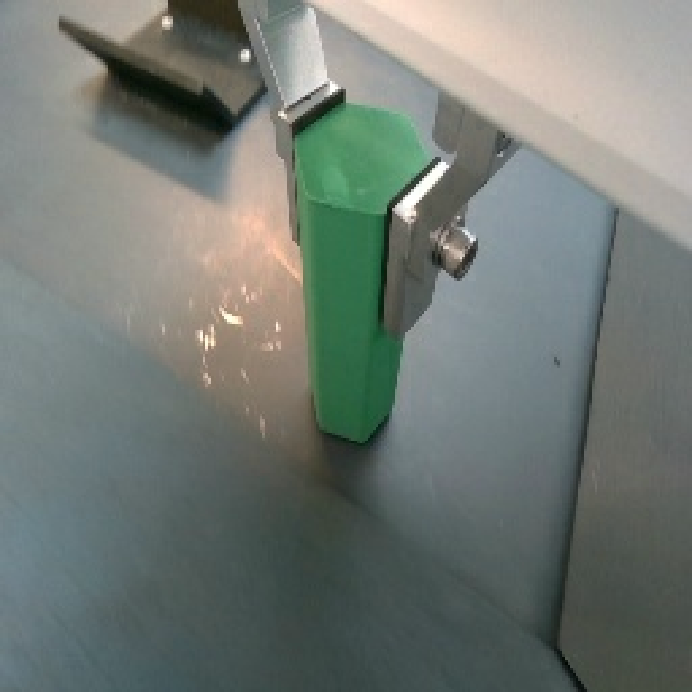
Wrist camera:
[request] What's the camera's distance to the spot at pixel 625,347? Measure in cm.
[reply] 20.3 cm
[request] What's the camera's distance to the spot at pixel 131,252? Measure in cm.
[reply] 24.1 cm
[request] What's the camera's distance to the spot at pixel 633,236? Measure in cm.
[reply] 24.0 cm
